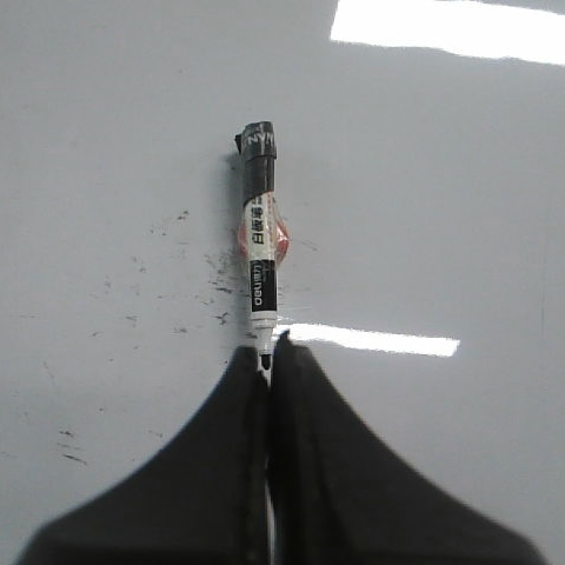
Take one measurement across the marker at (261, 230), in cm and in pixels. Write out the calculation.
Real size ≈ 11.4 cm
Opposite edges: (247, 124), (275, 326)
Size in pixels = √((275 − 247)² + (326 − 124)²) = 204 px
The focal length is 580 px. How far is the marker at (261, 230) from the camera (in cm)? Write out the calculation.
Depth = focal length × real size / size in pixels = 580 × 11.4 / 204 = 32.4 cm
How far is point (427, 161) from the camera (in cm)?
35.9
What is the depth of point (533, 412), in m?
0.336
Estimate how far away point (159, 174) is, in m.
0.342
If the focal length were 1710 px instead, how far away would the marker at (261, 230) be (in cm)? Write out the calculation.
Depth = focal length × real size / size in pixels = 1710 × 11.4 / 204 = 95.6 cm
